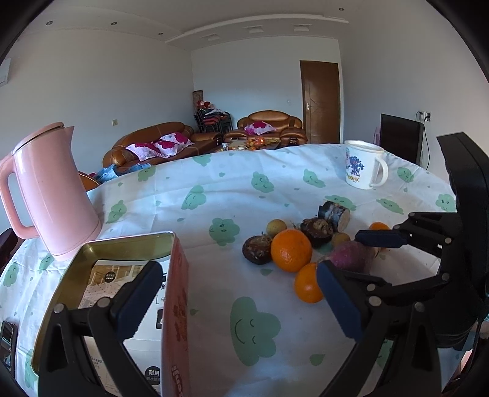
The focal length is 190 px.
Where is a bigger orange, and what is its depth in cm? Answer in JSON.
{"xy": [291, 245], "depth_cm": 18.2}
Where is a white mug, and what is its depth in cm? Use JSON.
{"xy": [364, 157], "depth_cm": 31.5}
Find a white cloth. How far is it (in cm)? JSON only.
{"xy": [218, 200], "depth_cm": 34.6}
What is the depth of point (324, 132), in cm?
369.8
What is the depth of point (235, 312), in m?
0.156
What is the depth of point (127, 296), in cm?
6.7
